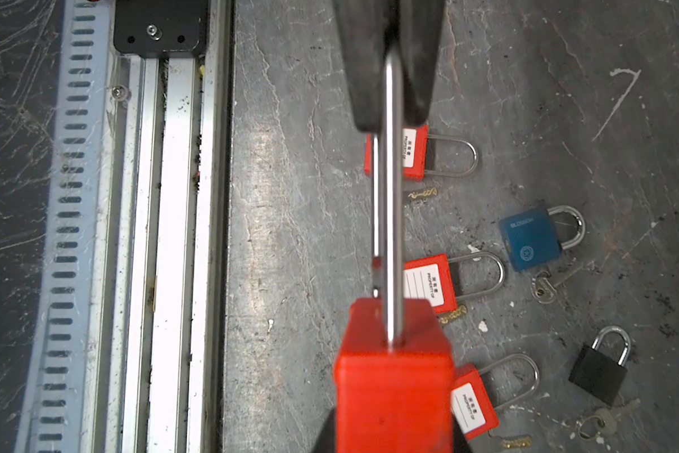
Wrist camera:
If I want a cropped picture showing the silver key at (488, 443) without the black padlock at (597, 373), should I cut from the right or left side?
right
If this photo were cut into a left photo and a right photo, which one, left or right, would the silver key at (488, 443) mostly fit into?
right
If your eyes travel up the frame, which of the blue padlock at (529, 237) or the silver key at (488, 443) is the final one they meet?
the blue padlock
